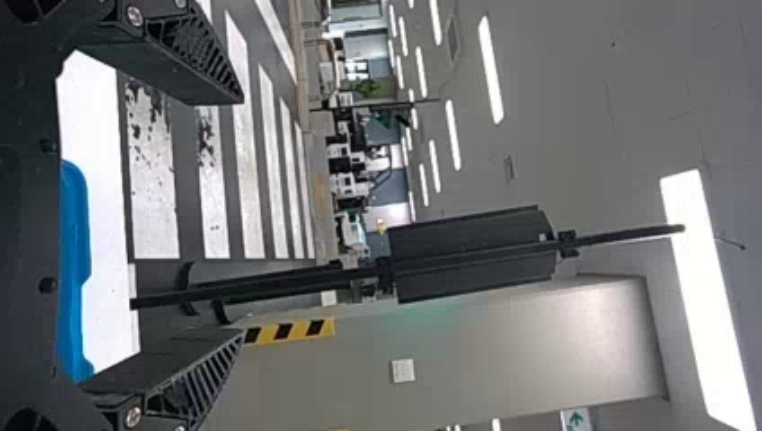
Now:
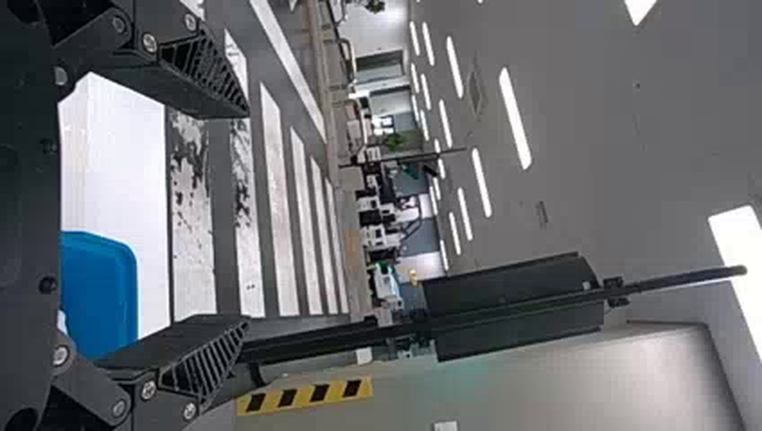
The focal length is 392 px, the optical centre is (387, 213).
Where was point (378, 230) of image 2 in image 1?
[347, 178]
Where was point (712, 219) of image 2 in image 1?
[662, 181]
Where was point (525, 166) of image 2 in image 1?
[497, 121]
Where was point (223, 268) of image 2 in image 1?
[186, 210]
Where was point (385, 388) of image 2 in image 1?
[348, 328]
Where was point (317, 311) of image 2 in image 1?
[283, 255]
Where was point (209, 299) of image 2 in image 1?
[170, 238]
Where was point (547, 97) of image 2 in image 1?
[524, 51]
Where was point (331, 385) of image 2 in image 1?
[295, 324]
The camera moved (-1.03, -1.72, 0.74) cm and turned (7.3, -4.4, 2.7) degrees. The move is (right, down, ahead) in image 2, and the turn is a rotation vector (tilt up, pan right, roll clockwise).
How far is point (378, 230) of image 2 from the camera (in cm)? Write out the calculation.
Match in image 1: (347, 178)
Lens distortion: small
With the camera's turn undone = (347, 178) rotated by (-7.3, 4.4, -2.7) degrees = (377, 229)
Shift in x = 377 - 378 = -1 px, too small to triangulate
Depth by eye ≈ 975.9 cm
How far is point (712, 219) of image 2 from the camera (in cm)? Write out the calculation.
Match in image 1: (662, 181)
Lens distortion: small
With the camera's turn undone = (662, 181) rotated by (-7.3, 4.4, -2.7) degrees = (707, 216)
Shift in x = 707 - 712 = -5 px, too small to triangulate
Depth by eye ≈ 198.9 cm
